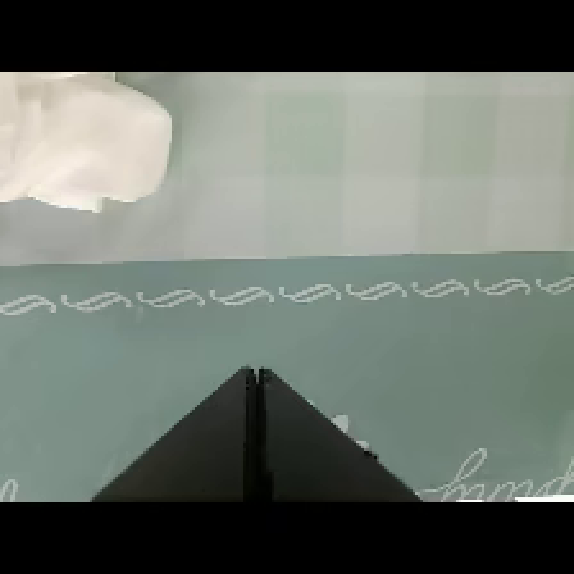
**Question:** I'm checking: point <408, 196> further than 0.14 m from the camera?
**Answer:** yes

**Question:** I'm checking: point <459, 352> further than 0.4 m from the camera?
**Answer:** no

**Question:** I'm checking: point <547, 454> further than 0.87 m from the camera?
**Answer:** no

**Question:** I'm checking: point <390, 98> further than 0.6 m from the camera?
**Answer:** no

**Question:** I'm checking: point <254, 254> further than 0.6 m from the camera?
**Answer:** no

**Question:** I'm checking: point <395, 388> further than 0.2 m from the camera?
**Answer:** yes

